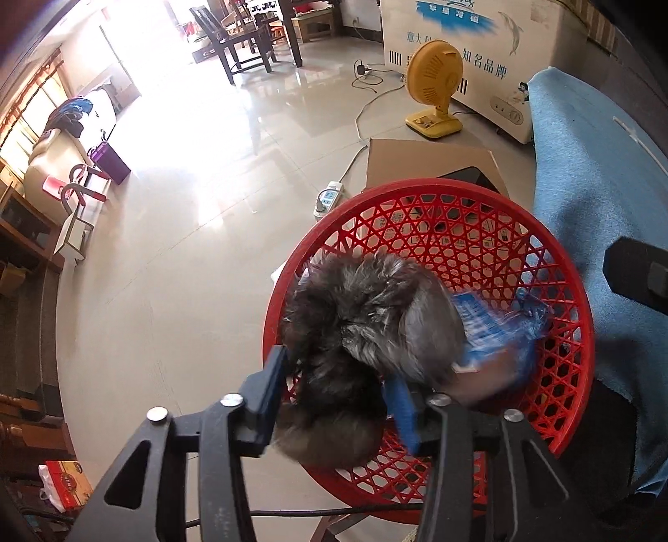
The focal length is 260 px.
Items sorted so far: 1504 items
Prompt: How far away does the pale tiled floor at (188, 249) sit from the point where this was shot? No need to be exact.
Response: 914 mm

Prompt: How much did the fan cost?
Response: The photo can't tell that.

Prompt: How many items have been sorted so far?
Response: 1504 items

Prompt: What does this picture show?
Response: A gripper holds something dark and fluffy over a red plastic basket in a room with a tiled floor, a yellow fan and some furniture.

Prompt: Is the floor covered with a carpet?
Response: No, the floor is made of pale, shiny tiles.

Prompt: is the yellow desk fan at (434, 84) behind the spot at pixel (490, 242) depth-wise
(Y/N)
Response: Y

